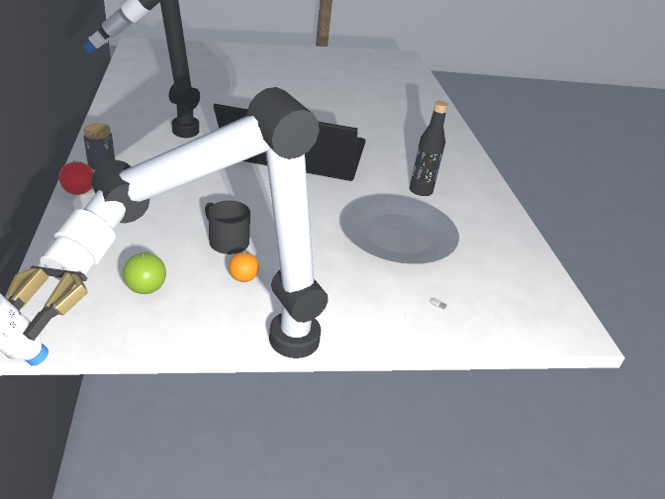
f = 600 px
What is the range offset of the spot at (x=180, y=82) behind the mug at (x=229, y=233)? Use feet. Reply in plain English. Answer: The spot at (x=180, y=82) sits deeper in the scene than the mug at (x=229, y=233), by 1.0 ft.
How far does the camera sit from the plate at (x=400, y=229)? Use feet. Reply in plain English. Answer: The range from the camera to the plate at (x=400, y=229) is 4.5 ft.
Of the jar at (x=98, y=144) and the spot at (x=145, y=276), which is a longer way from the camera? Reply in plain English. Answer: Between the jar at (x=98, y=144) and the spot at (x=145, y=276), the more distant from the lens is the jar at (x=98, y=144).
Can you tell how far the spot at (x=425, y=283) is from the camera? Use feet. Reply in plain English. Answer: The range from the camera to the spot at (x=425, y=283) is 4.1 ft.
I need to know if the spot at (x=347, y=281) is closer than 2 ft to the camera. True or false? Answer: False
